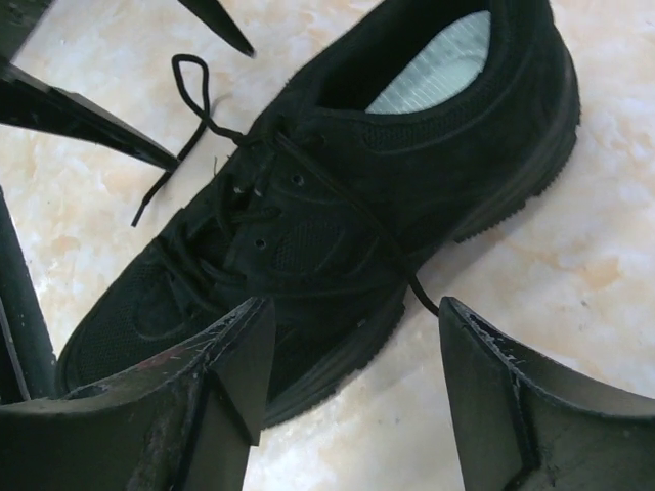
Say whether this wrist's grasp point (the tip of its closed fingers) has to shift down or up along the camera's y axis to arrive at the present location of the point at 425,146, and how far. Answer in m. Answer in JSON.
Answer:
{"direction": "up", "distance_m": 0.055}

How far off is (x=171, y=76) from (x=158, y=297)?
20.2cm

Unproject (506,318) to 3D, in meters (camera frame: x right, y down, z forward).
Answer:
(0.087, 0.036, 0.209)

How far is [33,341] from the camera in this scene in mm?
294

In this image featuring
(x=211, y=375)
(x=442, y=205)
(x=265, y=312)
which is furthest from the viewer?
(x=442, y=205)

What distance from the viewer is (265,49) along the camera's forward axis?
0.306 m

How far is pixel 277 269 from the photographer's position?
0.169m

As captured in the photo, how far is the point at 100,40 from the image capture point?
1.179 ft

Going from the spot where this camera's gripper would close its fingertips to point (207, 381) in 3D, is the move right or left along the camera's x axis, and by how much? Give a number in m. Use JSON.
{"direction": "left", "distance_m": 0.032}

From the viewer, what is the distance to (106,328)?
195mm

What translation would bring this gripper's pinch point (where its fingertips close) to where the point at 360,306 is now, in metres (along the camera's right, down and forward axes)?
(0.005, 0.004, 0.035)

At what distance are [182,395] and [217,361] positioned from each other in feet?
0.057

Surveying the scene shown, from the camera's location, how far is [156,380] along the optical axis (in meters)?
0.083

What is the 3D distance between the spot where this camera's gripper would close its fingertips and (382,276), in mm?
33

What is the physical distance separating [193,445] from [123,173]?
10.64 inches

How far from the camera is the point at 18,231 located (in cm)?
32.2

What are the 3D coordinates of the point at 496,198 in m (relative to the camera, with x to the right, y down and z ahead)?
(0.073, -0.020, 0.184)

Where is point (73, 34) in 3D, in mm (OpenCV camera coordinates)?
(-203, -169, 371)

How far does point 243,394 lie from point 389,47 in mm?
150

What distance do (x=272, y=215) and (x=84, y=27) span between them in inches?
12.52

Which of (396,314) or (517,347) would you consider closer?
(517,347)

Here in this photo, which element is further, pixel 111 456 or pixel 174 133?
pixel 174 133

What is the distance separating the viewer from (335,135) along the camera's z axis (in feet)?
0.479

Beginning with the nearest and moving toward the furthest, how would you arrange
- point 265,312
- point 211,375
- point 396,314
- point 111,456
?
point 111,456 < point 211,375 < point 265,312 < point 396,314

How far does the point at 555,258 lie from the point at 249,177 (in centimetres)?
15.1

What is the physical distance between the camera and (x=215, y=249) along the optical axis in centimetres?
17.7

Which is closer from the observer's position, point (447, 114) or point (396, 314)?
point (447, 114)
